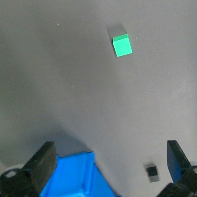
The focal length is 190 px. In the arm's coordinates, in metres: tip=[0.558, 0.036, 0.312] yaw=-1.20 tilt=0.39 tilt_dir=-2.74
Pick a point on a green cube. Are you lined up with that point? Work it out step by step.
Green cube: at (122, 44)
Spot straight below the gripper: (116, 50)
Offset right in the picture ~ 0.013 m
Offset up in the picture ~ 0.012 m
Picture right, in the arm's axes = (cos(yaw), sin(yaw)) = (cos(-1.20), sin(-1.20)) = (0.362, -0.932)
Picture up, in the arm's axes = (-sin(yaw), cos(yaw)) = (0.932, 0.362)
Move = offset right * picture right + offset up * picture up = 0.013 * (0.362, -0.932) + 0.012 * (0.932, 0.362) = (0.016, -0.008) m
Goal = tip + move = (0.558, 0.036) + (0.016, -0.008) = (0.574, 0.028) m
Length of the move = sqrt(0.016**2 + (-0.008)**2) = 0.018 m
Lined up (within 0.02 m)? 0.018 < 0.02, so yes
